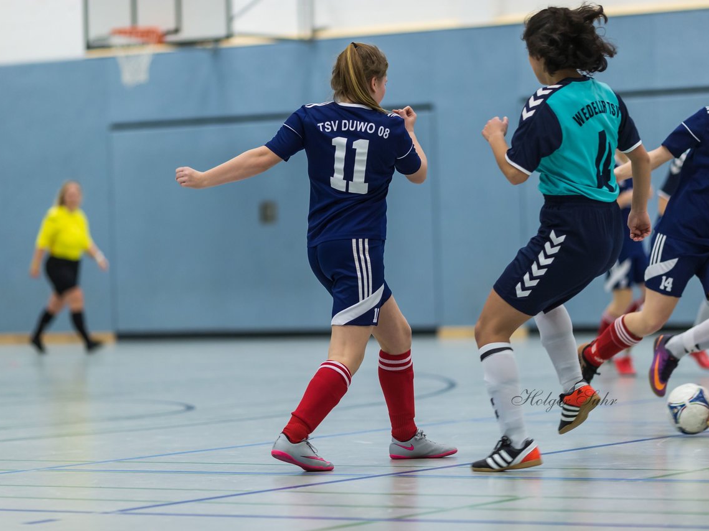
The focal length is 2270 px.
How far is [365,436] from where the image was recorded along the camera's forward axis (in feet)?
34.3

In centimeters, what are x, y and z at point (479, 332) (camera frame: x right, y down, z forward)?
(46, 25, 832)

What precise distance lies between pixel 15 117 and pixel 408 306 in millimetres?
6760

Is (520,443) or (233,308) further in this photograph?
(233,308)

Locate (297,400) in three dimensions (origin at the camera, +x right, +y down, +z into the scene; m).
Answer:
(-0.36, 0.85, 14.36)

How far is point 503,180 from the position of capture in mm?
26961

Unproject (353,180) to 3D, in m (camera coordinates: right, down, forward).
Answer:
(0.00, -0.32, 8.55)

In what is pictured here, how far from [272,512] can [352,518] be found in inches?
14.1

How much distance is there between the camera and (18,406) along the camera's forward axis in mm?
14462

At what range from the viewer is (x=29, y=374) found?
779 inches

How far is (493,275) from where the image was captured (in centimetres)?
2720

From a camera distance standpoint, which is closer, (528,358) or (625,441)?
(625,441)

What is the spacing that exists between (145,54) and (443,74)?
3820mm

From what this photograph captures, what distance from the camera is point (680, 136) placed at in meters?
10.2

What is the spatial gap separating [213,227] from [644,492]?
22.8 metres

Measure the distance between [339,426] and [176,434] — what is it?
809mm

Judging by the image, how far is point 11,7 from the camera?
30707mm

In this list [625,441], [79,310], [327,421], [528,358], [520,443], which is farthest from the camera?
[79,310]

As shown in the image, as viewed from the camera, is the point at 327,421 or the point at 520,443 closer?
the point at 520,443

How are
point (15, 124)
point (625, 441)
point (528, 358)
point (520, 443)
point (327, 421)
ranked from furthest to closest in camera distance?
point (15, 124), point (528, 358), point (327, 421), point (625, 441), point (520, 443)

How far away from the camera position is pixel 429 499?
23.3 ft

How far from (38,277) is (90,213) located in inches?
50.0

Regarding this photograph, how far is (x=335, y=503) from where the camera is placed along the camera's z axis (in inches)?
276
